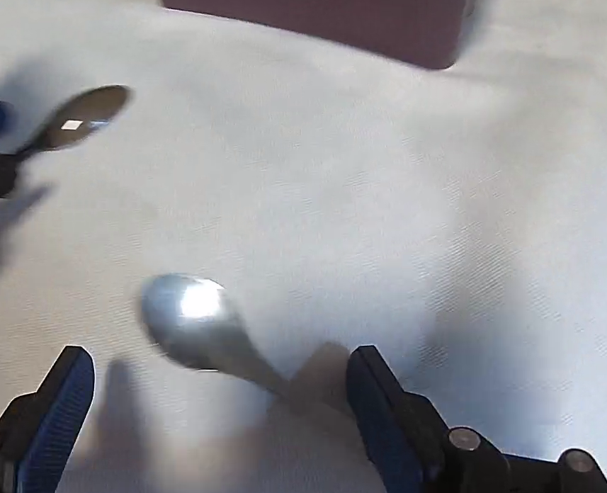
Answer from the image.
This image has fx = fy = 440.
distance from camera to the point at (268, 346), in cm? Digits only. 12.8
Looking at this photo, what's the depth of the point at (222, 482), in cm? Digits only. 10.9
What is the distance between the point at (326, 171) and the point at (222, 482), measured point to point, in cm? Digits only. 11.0
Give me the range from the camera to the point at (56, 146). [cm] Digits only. 17.3
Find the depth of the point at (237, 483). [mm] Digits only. 109
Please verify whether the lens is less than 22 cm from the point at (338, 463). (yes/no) Yes.
